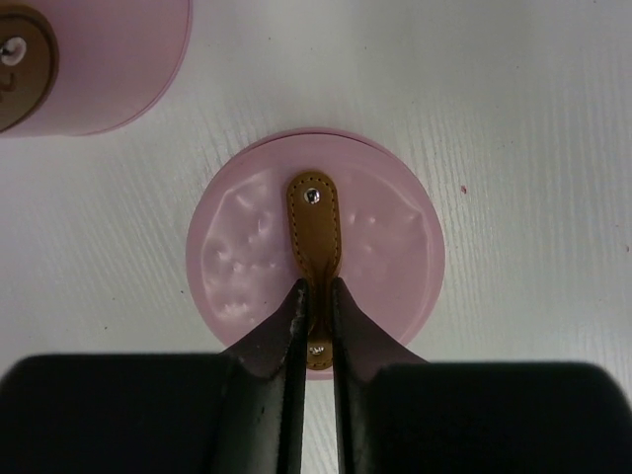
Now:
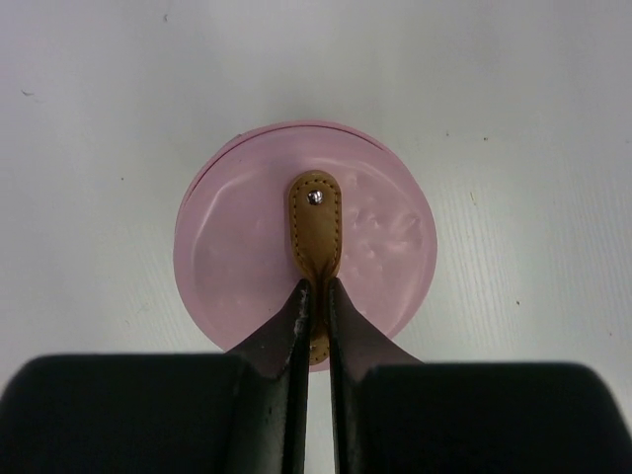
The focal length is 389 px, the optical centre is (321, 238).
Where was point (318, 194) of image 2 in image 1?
moved
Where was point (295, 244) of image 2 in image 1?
moved
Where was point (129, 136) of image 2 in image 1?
out of view
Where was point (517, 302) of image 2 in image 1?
[461, 189]
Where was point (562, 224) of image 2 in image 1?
[551, 21]
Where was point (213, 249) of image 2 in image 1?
moved
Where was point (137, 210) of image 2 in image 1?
out of view
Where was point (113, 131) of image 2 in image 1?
out of view
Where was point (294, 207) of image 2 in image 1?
moved
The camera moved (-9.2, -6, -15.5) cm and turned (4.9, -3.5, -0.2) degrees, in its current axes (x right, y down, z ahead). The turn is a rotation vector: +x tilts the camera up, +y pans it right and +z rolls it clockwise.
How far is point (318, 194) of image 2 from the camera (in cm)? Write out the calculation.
Same point in image 1: it moved, so can't triangulate
Depth ≈ 14.0 cm
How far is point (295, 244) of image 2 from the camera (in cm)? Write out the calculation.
Same point in image 1: it moved, so can't triangulate
Depth ≈ 14.4 cm
